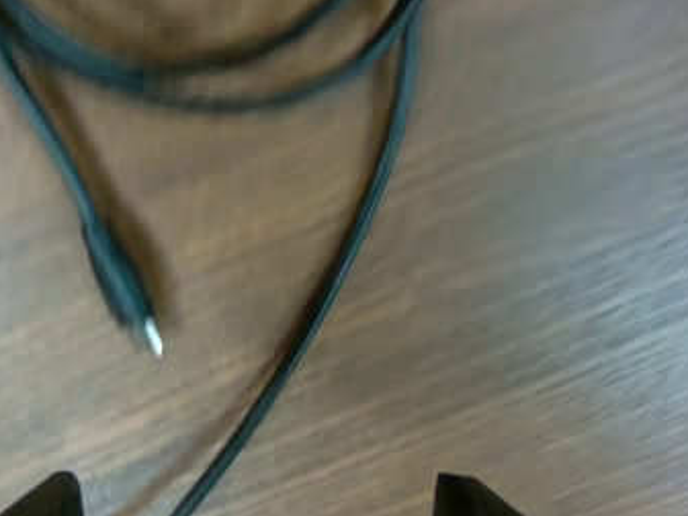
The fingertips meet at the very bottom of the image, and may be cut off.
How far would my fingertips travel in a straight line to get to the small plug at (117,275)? 5.6 cm
